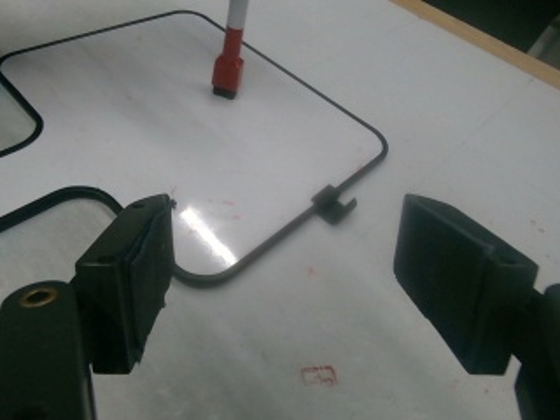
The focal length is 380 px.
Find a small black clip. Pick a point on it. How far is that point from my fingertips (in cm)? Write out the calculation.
Where the fingertips would meet: pixel (284, 232), depth ≈ 11.2 cm
Small black clip: pixel (333, 210), depth ≈ 19.8 cm
Ahead = object depth − fingertip depth = 19.8 − 11.2 = 8.6 cm
Right of the fingertips ≈ 3.2 cm
Down from the fingertips ≈ -0.6 cm
Distance = √(ahead² + right² + down²) = √(8.6² + 3.2² + (-0.6)²) = 9.2 cm
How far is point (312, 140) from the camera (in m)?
0.23
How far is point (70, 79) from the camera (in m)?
0.23
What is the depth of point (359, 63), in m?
0.30
